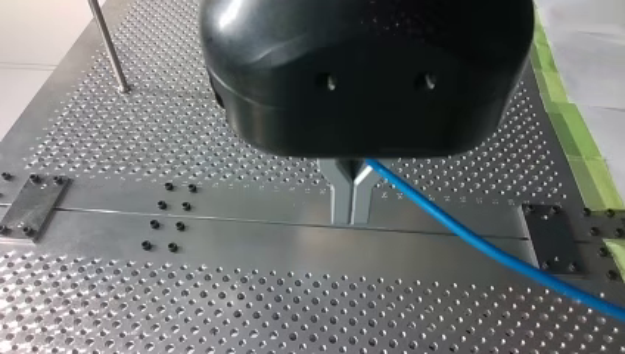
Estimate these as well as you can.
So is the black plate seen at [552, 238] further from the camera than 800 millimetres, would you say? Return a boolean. False
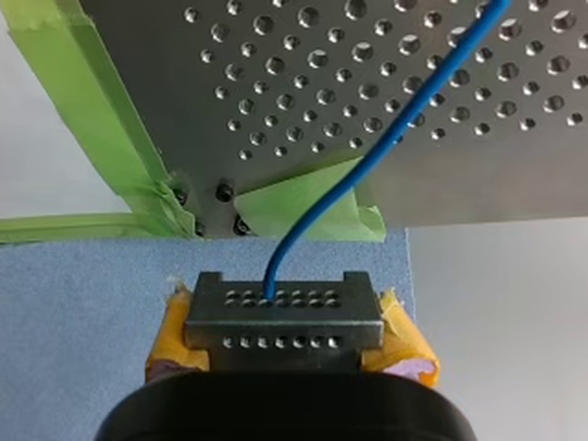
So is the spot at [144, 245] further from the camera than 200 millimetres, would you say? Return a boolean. True
